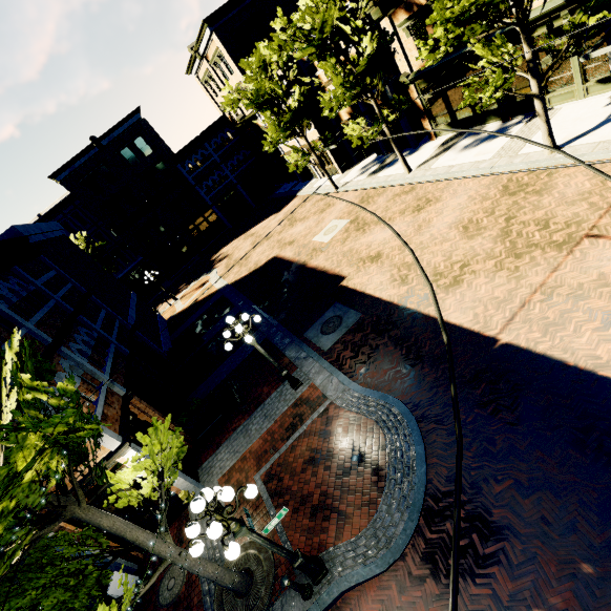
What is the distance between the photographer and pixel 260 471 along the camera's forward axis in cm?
1010

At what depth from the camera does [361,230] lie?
734 inches

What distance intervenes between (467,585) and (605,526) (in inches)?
94.7

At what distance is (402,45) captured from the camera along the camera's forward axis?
18.9 m

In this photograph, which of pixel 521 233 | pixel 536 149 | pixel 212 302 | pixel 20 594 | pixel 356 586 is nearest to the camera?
pixel 20 594

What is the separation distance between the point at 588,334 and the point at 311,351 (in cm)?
836

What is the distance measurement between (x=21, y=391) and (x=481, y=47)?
16.2 meters

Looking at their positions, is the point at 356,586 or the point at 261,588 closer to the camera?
the point at 356,586

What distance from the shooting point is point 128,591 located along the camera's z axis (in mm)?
5096

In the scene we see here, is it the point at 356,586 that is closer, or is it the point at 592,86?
the point at 356,586

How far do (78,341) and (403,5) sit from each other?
21753 millimetres

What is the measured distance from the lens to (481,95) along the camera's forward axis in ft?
38.0

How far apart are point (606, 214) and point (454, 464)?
8.39 metres

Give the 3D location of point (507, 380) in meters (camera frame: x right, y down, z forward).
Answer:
(4.75, 1.78, 7.79)

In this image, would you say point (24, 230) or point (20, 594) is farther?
point (24, 230)

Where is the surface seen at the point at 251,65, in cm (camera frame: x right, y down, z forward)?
(-319, -1415, 2035)

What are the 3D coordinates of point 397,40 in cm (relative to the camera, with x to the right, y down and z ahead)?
(501, -1440, 1867)

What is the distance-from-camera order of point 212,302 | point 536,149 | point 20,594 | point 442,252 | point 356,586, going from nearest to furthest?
point 20,594 < point 356,586 < point 442,252 < point 536,149 < point 212,302

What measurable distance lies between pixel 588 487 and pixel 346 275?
11668 millimetres

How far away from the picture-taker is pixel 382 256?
15.3 m

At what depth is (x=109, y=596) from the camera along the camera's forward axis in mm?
10141

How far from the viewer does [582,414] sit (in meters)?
6.44

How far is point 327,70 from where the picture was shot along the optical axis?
53.4 feet
